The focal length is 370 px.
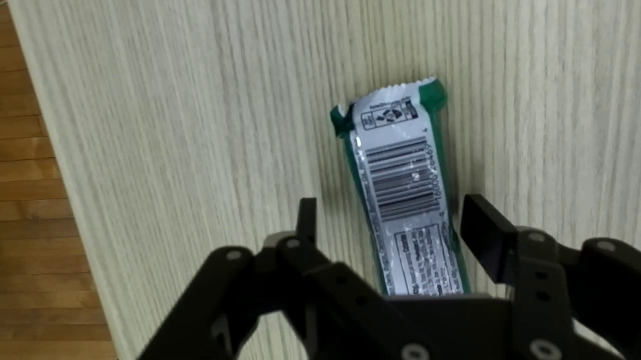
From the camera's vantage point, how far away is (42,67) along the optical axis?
180 mm

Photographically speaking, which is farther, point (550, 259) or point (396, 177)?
point (396, 177)

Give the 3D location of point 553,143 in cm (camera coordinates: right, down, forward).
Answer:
(10.3, -1.5, 16.4)

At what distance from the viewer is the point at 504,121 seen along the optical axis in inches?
6.47

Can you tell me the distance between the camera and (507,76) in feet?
0.524

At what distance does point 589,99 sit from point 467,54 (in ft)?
0.183

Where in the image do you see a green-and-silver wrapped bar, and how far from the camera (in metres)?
(405,175), 0.148 metres

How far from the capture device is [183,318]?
0.086 m

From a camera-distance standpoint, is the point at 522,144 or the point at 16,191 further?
the point at 16,191

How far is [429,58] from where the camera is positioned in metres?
0.161

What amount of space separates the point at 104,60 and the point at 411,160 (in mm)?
152

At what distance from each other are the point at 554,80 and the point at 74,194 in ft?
0.796

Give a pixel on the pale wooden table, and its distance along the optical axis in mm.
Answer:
(200,125), 179 mm

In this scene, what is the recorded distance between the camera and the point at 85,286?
108.7cm

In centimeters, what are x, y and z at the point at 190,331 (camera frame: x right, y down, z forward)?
(-3.0, 3.5, 8.2)

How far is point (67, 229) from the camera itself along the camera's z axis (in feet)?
3.415

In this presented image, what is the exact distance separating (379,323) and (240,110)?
0.419 feet

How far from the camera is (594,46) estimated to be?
153 mm
